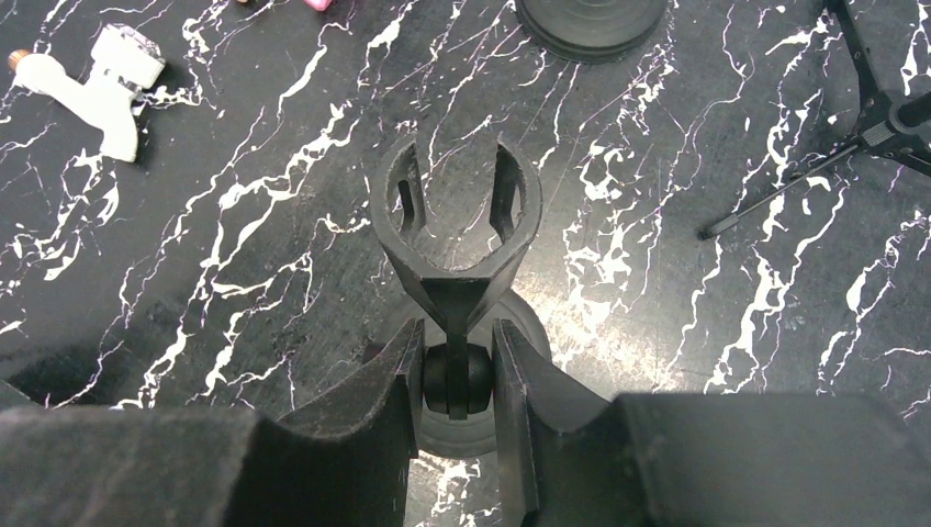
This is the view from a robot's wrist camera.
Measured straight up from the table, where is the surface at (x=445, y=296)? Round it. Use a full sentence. Relative to the table, the height of the surface at (x=445, y=296) is 20 cm.
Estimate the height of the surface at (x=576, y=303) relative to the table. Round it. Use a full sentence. The surface at (x=576, y=303) is 0 cm above the table.
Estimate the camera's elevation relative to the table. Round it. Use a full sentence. The lens's height over the table is 32 cm.
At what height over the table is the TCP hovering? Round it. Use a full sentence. To bring its tips level with the table, the hand must descend 17 cm.
